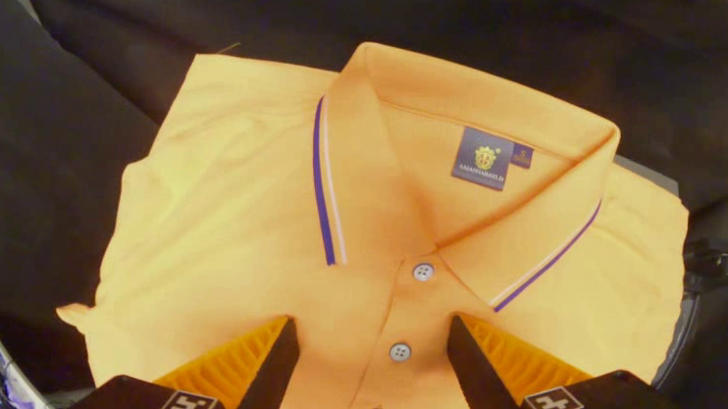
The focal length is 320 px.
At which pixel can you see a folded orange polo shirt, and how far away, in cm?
(228, 239), 15.7 cm

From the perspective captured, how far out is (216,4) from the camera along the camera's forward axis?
1.543ft

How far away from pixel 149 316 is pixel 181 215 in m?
0.071

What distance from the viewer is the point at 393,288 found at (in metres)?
0.140

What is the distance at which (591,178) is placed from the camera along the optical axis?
13.4 centimetres

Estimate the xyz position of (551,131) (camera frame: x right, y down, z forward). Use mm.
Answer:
(100, -45, 147)

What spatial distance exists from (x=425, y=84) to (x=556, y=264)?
4.92 inches

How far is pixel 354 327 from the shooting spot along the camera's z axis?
137 millimetres

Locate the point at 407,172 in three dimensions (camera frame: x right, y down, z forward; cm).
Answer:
(2.1, -1.8, 15.3)

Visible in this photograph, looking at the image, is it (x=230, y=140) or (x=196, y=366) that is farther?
(x=230, y=140)

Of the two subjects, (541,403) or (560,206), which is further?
(560,206)

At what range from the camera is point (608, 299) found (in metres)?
0.136

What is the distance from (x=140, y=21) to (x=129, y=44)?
123 mm

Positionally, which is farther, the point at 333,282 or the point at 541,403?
the point at 333,282

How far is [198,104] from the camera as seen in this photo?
18.4 centimetres

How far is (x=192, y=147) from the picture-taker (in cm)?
17.6

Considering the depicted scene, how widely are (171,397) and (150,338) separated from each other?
0.344 ft

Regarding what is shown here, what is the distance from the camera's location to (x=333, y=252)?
147mm
